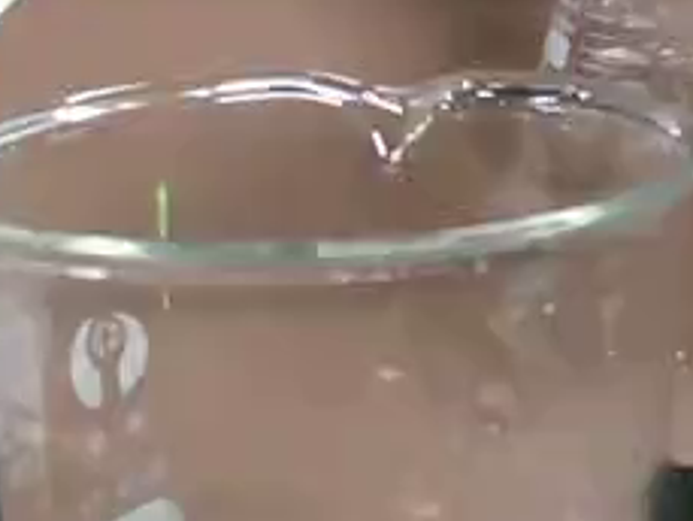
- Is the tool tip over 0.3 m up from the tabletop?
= no
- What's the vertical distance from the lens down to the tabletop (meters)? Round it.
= 0.28
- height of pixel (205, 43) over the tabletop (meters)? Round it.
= 0.00
